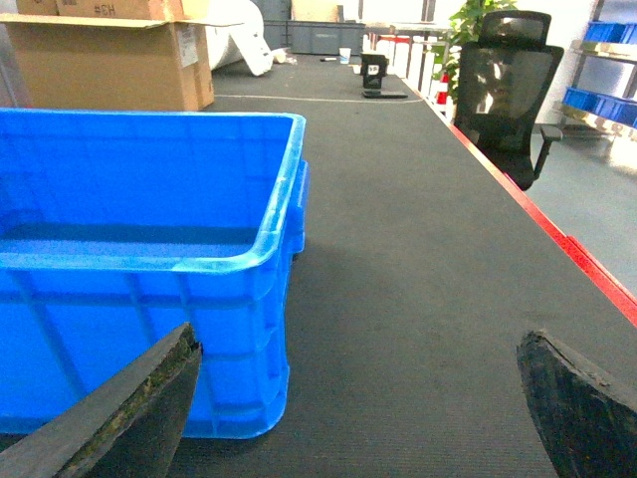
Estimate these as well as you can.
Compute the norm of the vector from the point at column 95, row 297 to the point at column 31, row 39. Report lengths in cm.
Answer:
113.4 cm
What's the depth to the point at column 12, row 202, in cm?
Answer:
53.6 cm
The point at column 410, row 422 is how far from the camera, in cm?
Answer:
32.1 cm
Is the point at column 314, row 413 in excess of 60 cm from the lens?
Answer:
Nope
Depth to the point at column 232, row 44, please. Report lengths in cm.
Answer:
175.8 cm
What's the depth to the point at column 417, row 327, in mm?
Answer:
416 mm
